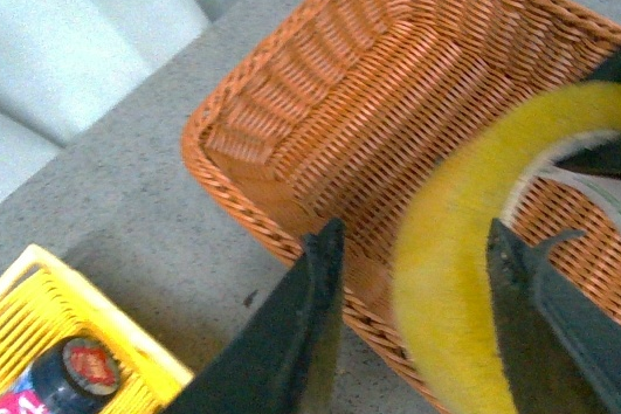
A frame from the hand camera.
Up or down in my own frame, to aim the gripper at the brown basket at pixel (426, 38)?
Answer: down
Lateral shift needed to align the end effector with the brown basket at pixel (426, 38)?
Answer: right 0.04 m
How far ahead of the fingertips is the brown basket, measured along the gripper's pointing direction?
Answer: 0.28 m
